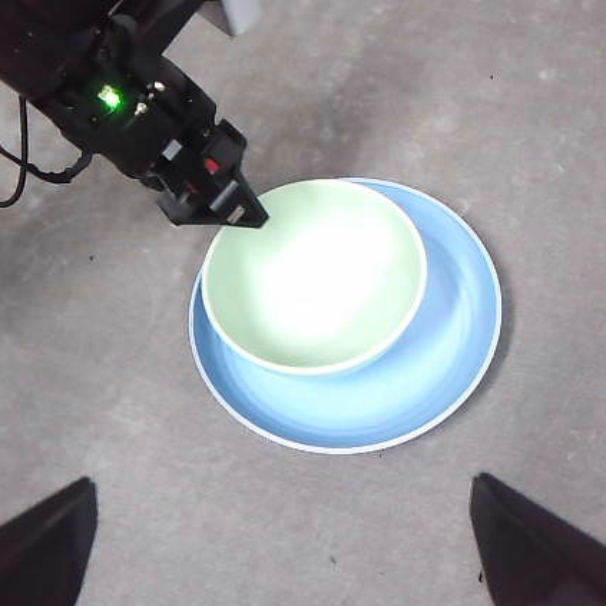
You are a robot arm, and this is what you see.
[request] Identify whether the bowl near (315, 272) is left or right of the gripper in the image.
(A) right
(B) left
[reply] (A) right
[request] 20 cm forward along the gripper axis — would that still leave it short of the bowl?
(A) No
(B) Yes
[reply] (B) Yes
[request] Robot, how far forward along the gripper's pointing direction is the plate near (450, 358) from your fingertips?
(A) 57 cm
(B) 27 cm
[reply] (B) 27 cm
[request] does the gripper need to shift left to line up with the plate
(A) No
(B) Yes
[reply] (A) No
